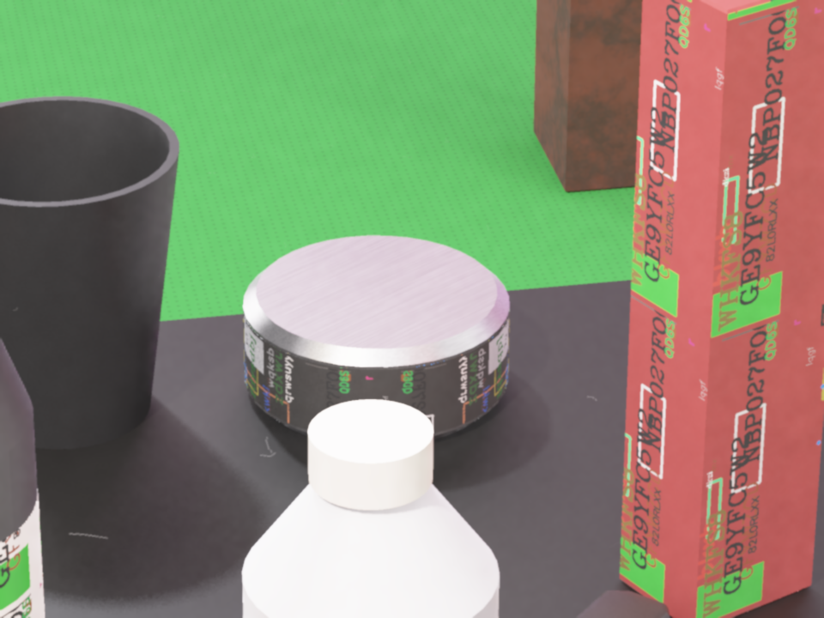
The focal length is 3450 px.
Question: Let me know the depth of the can at <377, 331>. I need it in centimeters. A rough figure will do.
Answer: 107 cm

Question: Work out how far the cup at <84, 260> is from the camera's viewpoint. I need it in centimeters. A rough figure will do.
Answer: 104 cm

Question: Give the depth of the surface at <757, 453> relative to the camera. I need it in centimeters. A rough figure will do.
Answer: 97 cm

Question: Can you see whether the surface at <302, 520> or the surface at <215, 313> is farther from the camera?
Answer: the surface at <215, 313>

Question: Which is closer to the camera if you compare the surface at <223, 305> and the surface at <45, 126>?
Answer: the surface at <45, 126>

Question: What is the distance between the surface at <302, 520> and the cup at <84, 260>, measured point to point? I need it in centimeters. A rough figure will do.
Answer: 23 cm

